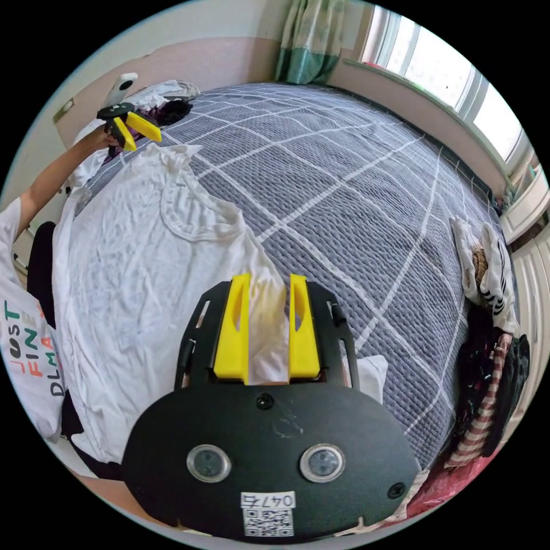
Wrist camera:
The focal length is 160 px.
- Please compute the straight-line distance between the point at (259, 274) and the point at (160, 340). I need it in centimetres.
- Roughly 15.6 centimetres
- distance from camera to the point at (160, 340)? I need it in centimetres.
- Roughly 16.5 centimetres
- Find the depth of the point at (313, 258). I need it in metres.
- Roughly 0.215 metres
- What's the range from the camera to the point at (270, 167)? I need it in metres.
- Roughly 0.277 metres
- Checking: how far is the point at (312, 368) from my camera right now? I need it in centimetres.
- Roughly 6.0 centimetres
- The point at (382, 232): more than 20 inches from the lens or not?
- No
